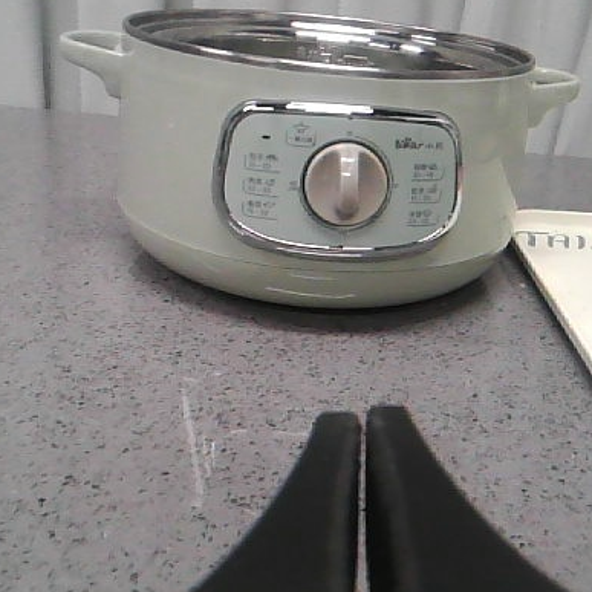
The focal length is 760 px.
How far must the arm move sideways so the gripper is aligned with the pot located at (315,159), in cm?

1.5 cm to the left.

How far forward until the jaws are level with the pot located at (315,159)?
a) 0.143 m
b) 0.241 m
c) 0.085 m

b

